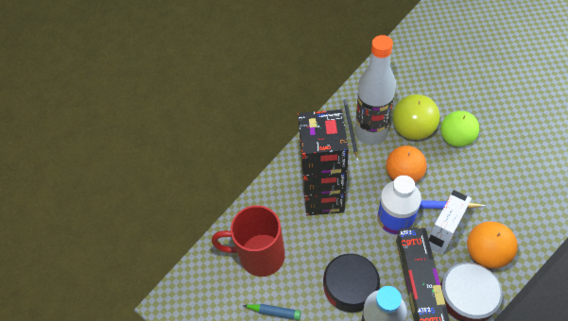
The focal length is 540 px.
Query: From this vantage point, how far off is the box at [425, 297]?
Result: 79.0 centimetres
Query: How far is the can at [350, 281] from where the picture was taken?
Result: 82.0 centimetres
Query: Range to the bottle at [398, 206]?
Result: 81.0 centimetres
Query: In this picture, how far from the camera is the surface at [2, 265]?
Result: 186.1 centimetres
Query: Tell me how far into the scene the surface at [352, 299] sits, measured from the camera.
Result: 80.5 centimetres
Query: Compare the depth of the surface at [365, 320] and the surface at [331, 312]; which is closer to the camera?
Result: The surface at [365, 320]
